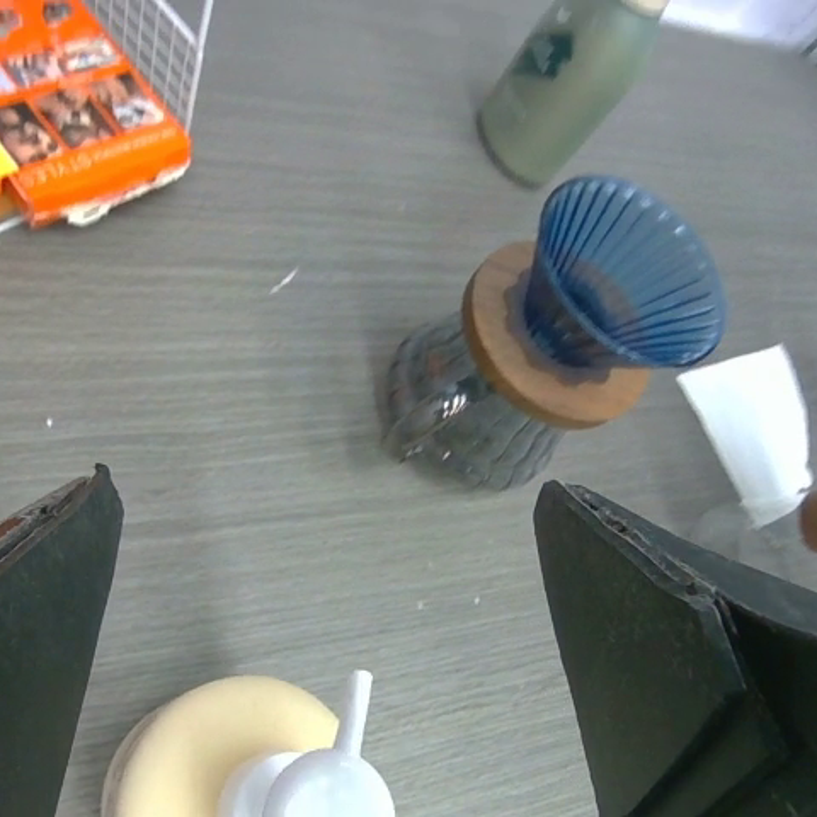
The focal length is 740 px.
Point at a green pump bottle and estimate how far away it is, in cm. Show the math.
Pixel: (579, 60)
Opposite edges: (525, 44), (612, 106)
Span in the image = sqrt((612 - 525)^2 + (106 - 44)^2) = 107 px
True span ≈ 7.4 cm
Depth = focal length * true span / span in the image = 740 * 7.4 / 107 = 51.2 cm
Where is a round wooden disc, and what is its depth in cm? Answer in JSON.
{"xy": [571, 399], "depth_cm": 34.0}
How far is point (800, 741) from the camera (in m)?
0.067
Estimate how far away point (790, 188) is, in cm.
68.9
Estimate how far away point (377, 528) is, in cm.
39.8
